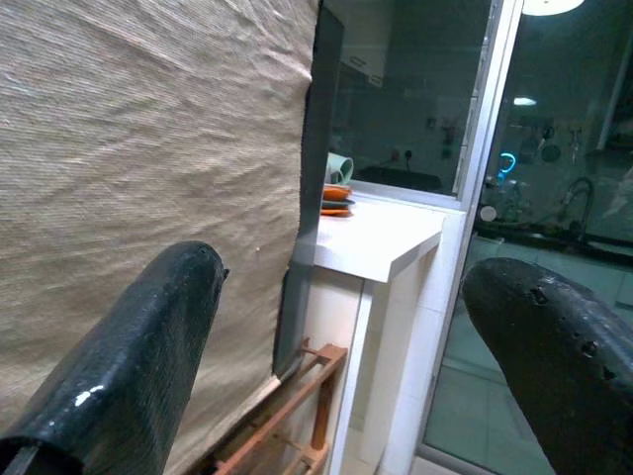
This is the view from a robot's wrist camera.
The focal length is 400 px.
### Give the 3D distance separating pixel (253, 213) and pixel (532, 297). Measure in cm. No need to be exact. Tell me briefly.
approx 29 centimetres

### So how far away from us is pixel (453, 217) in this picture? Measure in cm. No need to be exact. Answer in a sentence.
The camera is 104 centimetres from pixel (453, 217).

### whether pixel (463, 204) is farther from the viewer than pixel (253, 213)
yes

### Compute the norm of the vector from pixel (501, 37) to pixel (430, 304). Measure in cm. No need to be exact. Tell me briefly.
Best guess: 70 centimetres.

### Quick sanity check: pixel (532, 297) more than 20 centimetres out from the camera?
no

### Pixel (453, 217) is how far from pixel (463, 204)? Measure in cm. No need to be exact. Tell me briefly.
Just about 4 centimetres.

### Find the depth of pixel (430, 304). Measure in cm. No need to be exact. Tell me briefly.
Close to 108 centimetres.

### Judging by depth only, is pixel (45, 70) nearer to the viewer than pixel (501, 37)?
yes

